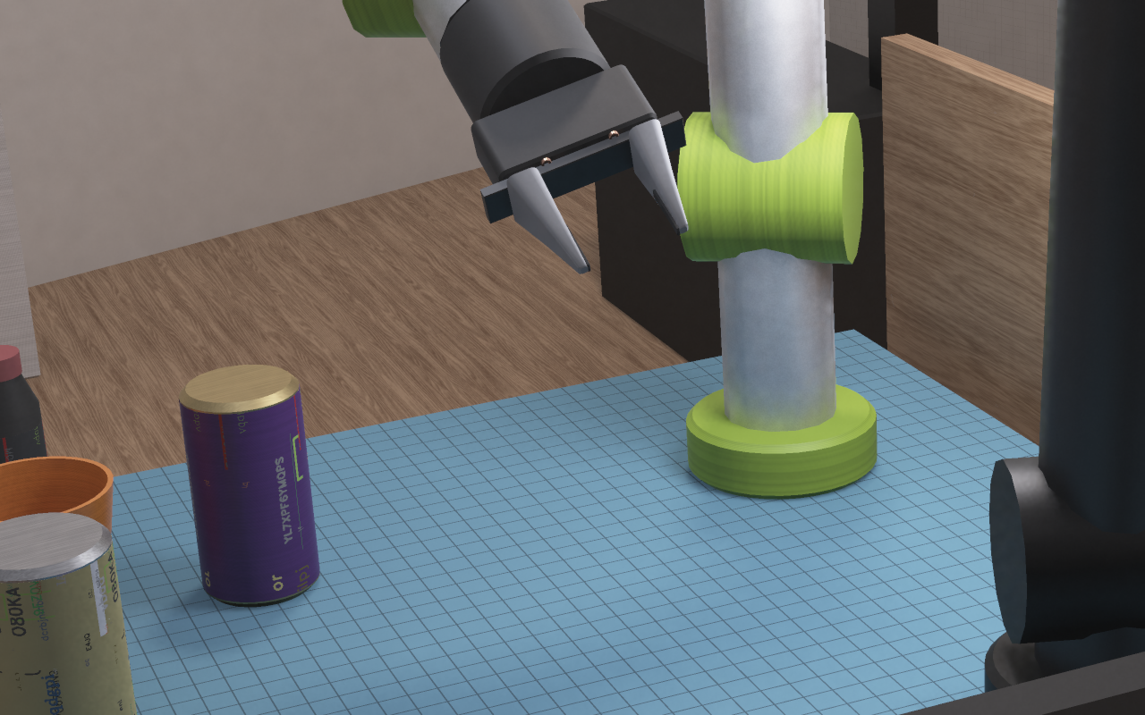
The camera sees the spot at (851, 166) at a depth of 1.42 m.
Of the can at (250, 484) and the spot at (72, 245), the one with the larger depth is the spot at (72, 245).
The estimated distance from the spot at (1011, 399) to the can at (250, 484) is 0.53 m.
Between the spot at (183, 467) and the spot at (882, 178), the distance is 1.59 m.
